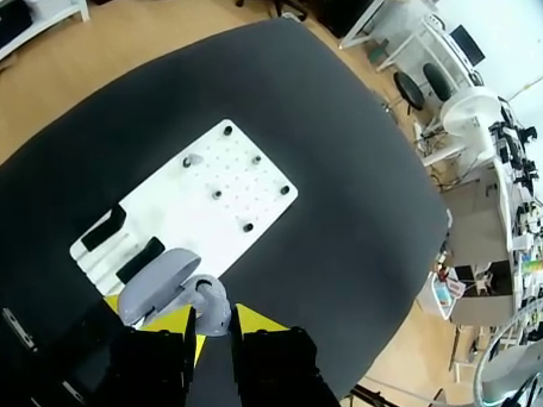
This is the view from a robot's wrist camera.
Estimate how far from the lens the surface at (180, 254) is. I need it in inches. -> Its depth is about 4.2 in.
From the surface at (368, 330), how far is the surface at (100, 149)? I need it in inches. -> It comes to 20.6 in.
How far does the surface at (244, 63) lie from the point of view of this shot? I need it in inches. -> The surface at (244, 63) sits about 16.5 in away.
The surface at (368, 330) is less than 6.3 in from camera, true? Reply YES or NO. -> NO
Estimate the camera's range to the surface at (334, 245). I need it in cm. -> 39.1 cm, roughly.
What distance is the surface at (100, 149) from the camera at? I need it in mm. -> Close to 290 mm.
